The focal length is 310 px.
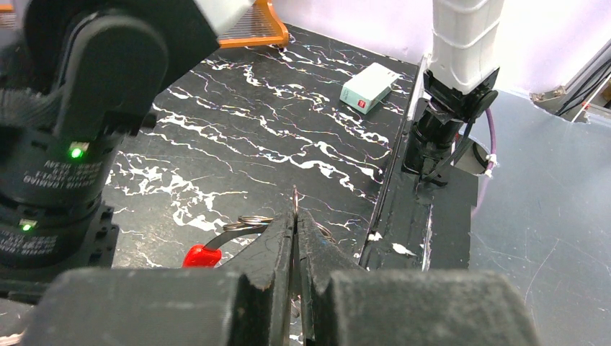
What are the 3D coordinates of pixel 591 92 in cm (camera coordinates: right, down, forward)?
(57.8, -16.5, 60.8)

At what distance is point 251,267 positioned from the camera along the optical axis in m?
0.076

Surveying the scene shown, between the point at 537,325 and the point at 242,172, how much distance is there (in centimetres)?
38.5

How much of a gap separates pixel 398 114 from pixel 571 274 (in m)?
0.328

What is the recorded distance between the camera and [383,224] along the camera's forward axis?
0.397 metres

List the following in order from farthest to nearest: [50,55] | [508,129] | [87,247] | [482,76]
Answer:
[508,129] → [482,76] → [87,247] → [50,55]

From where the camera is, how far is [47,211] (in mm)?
165

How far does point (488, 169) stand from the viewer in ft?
1.593

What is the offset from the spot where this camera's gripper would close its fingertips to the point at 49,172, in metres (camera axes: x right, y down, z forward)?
(-0.119, -0.019, 0.000)

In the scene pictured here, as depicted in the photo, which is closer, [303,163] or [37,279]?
[37,279]

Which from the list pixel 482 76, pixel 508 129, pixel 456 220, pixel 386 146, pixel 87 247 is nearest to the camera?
pixel 87 247

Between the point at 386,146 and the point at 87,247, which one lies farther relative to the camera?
the point at 386,146

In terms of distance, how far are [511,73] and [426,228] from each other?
0.490 meters

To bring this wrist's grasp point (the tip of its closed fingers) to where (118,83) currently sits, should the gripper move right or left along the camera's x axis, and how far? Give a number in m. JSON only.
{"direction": "left", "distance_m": 0.070}

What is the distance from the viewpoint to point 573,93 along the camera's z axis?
2.033ft

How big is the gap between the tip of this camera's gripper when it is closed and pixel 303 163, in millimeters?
291

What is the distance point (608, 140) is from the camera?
1.978 ft

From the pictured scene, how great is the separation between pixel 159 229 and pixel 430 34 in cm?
66.2

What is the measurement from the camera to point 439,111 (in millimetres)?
455

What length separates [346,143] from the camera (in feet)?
1.572

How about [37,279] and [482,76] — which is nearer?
[37,279]

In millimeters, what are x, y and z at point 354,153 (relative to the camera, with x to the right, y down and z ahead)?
(81, -33, 468)

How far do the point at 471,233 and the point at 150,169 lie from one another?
16.66 inches

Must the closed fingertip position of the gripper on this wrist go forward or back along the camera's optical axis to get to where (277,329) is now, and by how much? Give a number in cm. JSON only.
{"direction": "back", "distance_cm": 9.3}

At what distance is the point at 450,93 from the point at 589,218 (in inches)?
11.47

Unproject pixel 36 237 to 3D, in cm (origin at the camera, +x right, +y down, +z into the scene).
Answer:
(-14.8, 3.4, 17.2)

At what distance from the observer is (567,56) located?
24.06 inches
